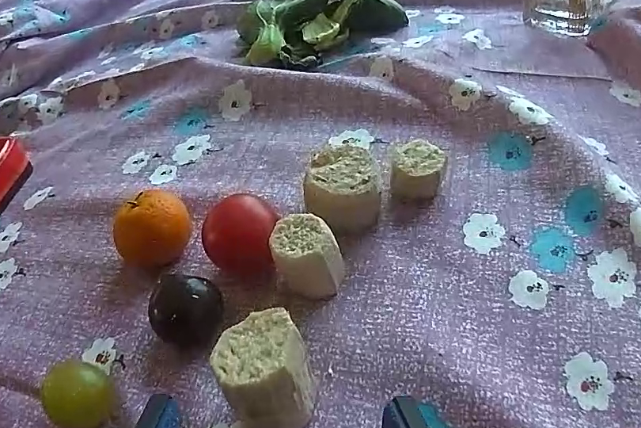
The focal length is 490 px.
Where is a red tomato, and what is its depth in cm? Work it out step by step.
Location: (237, 226)
Endpoints: (234, 274), (244, 193)
Size in the image = sqrt((244 - 234)^2 + (274 - 193)^2) = 82 px
Physical size: about 3.2 cm
Distance from the camera = focal length * physical size / size in the image = 490 * 3.2 / 82 = 19.1 cm
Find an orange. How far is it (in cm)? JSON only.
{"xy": [154, 223], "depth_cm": 20.0}
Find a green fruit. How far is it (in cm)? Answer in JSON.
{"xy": [79, 398], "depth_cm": 15.8}
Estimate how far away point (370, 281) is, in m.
0.184
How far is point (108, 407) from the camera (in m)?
0.163
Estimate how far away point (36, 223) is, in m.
0.268
